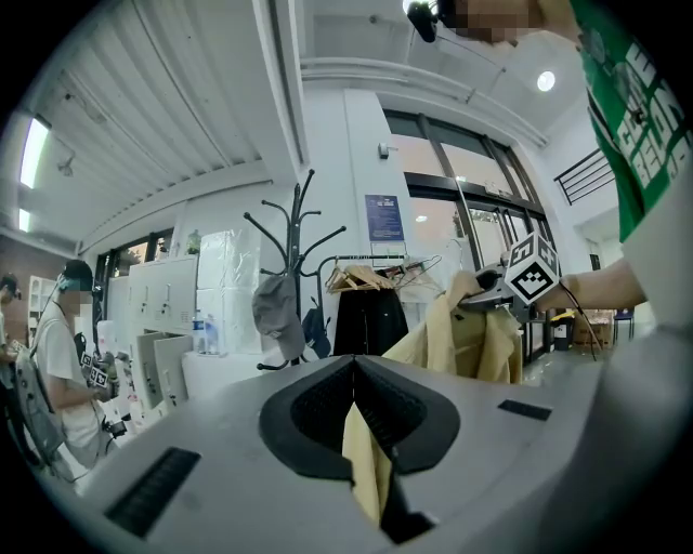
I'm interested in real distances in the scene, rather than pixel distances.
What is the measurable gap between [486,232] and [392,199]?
1.565m

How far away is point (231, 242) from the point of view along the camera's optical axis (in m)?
0.787

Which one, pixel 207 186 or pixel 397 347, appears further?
pixel 207 186

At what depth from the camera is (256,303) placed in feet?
1.484

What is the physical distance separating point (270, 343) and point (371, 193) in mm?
1407

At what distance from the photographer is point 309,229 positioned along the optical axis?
1.289 metres

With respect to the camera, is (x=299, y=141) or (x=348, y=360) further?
(x=299, y=141)

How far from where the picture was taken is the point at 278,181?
1.305 m

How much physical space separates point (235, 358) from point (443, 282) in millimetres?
1328

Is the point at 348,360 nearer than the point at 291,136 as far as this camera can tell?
Yes

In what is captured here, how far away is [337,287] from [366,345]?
0.434 metres

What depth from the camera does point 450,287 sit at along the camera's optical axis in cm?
26.7

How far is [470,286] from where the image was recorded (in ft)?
0.941

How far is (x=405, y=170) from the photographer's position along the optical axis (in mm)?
1880

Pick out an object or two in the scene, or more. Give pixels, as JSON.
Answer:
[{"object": "beige jacket", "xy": [365, 459]}]

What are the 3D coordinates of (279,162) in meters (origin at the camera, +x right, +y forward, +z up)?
(-0.556, 1.101, 0.917)

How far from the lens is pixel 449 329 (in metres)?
0.211

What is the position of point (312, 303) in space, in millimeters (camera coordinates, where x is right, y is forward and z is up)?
(-267, 1160, -195)
